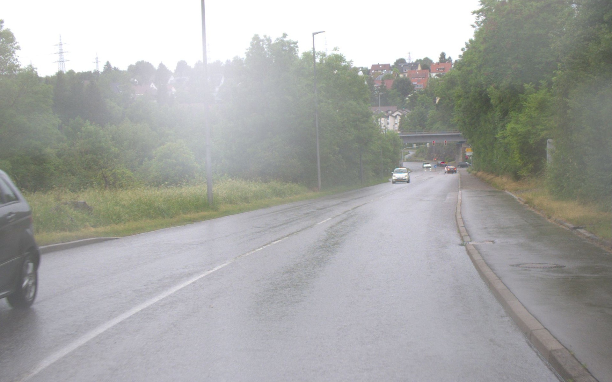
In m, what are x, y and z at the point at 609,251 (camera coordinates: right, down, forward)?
(5.04, 1.06, 18.03)

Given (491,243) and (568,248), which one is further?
(491,243)

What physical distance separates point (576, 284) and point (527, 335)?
11.1ft

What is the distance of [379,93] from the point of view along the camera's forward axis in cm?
7927

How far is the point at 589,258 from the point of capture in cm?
1659

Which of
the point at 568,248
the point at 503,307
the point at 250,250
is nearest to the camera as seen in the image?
the point at 503,307

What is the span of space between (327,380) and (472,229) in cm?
1667

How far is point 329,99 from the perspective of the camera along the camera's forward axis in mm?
70178

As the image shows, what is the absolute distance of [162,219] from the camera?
31328mm

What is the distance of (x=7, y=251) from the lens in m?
10.5

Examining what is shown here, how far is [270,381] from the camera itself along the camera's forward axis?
7849 millimetres

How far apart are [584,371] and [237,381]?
97.0 inches

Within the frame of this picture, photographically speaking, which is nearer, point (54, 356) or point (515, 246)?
point (54, 356)

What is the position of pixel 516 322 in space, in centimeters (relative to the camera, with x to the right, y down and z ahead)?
(206, 130, 1055)

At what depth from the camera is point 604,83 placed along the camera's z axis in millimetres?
26350

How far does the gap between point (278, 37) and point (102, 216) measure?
43.7m

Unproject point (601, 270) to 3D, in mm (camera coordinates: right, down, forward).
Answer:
(4018, 1115, 14738)

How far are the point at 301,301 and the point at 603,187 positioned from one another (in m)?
15.6

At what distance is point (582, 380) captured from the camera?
740 centimetres

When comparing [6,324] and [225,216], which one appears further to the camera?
[225,216]

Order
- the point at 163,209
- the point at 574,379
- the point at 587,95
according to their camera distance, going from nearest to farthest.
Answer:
the point at 574,379 → the point at 587,95 → the point at 163,209

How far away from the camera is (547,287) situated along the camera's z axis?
41.2 ft

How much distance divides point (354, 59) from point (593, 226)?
186ft
